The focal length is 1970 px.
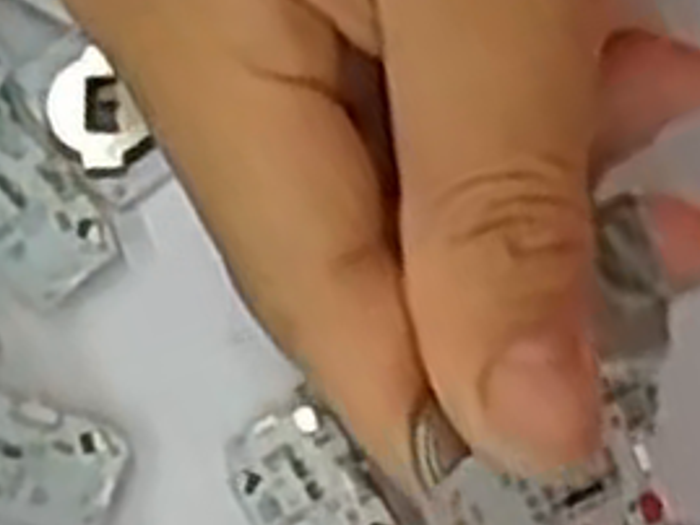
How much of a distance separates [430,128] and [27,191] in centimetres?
10.8

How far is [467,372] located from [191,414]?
8.7cm

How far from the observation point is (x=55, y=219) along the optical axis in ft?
1.03

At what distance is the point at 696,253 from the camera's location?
25.1cm

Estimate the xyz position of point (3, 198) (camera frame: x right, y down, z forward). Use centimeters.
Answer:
(-5.3, -1.0, 31.6)

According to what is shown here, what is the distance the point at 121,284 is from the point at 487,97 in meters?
0.10

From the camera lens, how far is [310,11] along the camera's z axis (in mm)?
230

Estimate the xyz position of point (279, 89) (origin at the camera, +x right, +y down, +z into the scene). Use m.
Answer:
(-0.008, -0.020, 0.228)

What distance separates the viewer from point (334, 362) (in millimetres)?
231

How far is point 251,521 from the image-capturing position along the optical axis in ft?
0.99

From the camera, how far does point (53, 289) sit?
1.024ft

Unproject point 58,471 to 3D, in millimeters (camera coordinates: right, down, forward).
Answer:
(-43, 31, 303)

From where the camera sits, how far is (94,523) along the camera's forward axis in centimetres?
30.2

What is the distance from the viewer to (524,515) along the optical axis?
0.23 meters

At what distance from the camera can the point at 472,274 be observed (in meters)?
0.23
